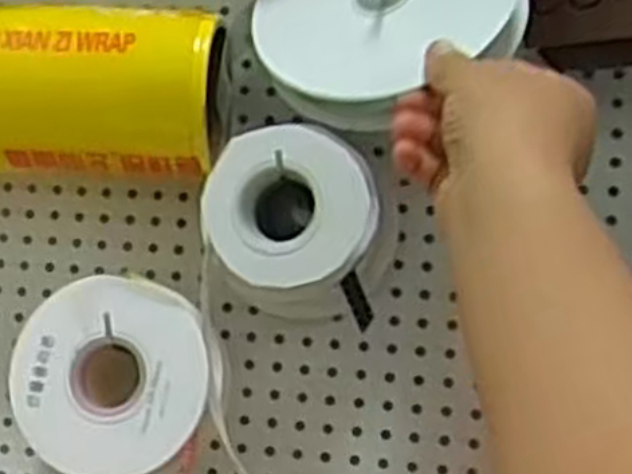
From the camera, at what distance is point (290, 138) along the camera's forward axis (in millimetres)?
524

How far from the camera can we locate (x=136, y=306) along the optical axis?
530 mm

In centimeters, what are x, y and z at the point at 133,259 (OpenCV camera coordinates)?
(-10.8, 1.3, 61.7)

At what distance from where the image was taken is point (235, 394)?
1.959ft

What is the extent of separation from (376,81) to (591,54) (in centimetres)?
11.6

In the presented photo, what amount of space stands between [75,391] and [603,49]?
0.319 m

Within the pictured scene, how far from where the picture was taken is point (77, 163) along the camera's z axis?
55.4cm

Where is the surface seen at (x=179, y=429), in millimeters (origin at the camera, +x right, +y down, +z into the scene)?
(-68, 95, 519)

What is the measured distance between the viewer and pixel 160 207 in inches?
24.29

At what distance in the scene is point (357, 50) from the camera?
54.4cm

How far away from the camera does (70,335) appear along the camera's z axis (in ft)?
1.747

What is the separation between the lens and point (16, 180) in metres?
0.627

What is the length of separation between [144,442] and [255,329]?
0.352 ft

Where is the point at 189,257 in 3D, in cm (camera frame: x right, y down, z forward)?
(-7.4, 1.2, 61.1)

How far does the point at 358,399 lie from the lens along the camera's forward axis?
23.24 inches
